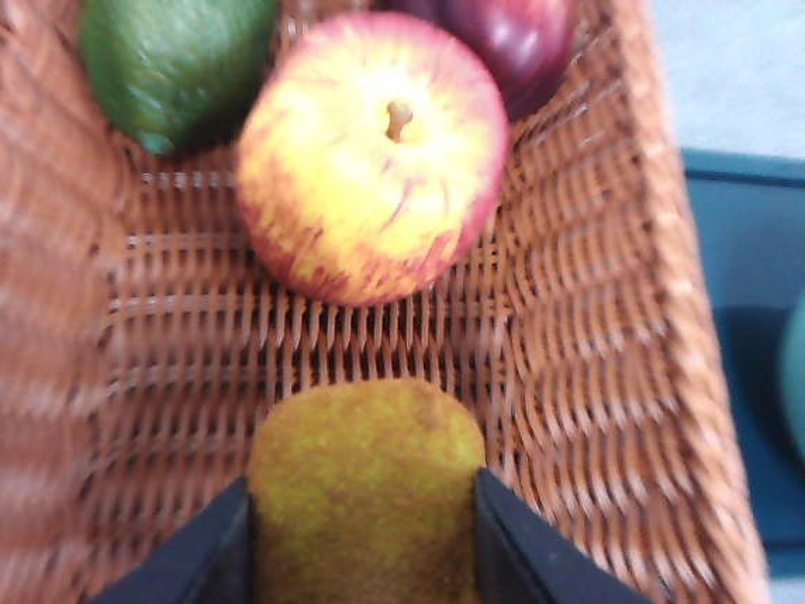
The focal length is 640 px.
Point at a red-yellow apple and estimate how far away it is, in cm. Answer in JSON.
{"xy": [372, 155], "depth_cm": 15.1}
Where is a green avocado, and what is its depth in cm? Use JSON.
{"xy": [170, 65], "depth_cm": 17.5}
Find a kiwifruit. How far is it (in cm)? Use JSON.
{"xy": [366, 530], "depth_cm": 10.3}
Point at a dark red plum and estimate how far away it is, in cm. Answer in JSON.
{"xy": [511, 44], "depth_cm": 18.5}
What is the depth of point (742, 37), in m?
0.30
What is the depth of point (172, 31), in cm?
17.3
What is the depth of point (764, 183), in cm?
27.3
